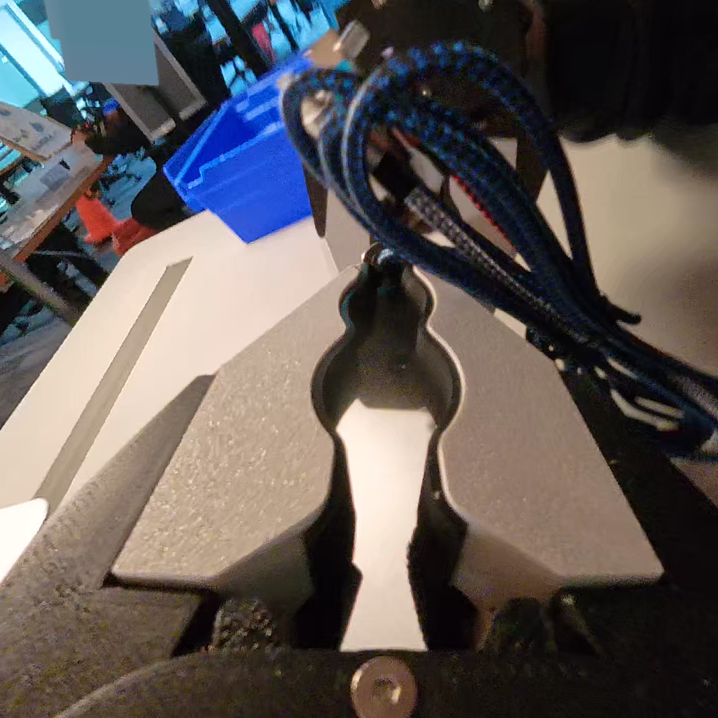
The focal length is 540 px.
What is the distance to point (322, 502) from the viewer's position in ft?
0.245

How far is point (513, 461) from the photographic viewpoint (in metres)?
0.079

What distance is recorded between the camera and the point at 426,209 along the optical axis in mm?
110

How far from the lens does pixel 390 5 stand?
197 mm

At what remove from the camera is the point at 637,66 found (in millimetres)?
281

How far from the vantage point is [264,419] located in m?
0.088

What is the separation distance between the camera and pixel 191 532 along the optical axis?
0.072 m

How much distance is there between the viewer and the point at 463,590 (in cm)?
7.6

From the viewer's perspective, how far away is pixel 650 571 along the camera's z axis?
0.065m
